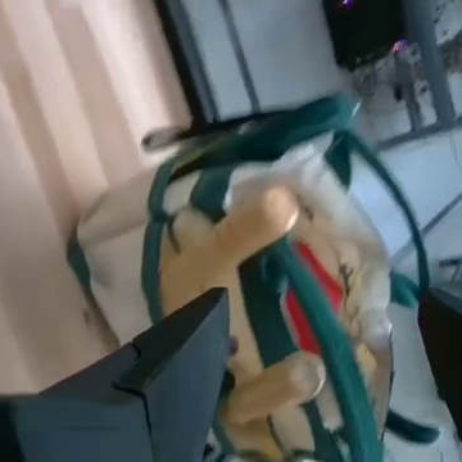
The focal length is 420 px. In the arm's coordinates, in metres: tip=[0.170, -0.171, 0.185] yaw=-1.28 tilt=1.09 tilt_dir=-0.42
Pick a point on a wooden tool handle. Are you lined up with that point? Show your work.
Wooden tool handle: at (214, 261)
Where the gripper would land if lowered vertically: (25, 348)
Error right in the image ~ 0.018 m
Error up in the image ~ 0.029 m
Image right, in the arm's axes = (cos(yaw), sin(yaw)) = (cos(-1.28), sin(-1.28)) = (0.287, -0.958)
Image up, in the arm's axes = (-sin(yaw), cos(yaw)) = (0.958, 0.287)
Move = error right * image right + error up * image up = 0.018 * (0.287, -0.958) + 0.029 * (0.958, 0.287) = (0.033, -0.009) m
Goal = tip + move = (0.170, -0.171) + (0.033, -0.009) = (0.203, -0.180) m
Distance to move = sqrt(0.033**2 + (-0.009)**2) = 0.034 m
Lined up (within 0.02 m)? 0.034 >= 0.02, so no
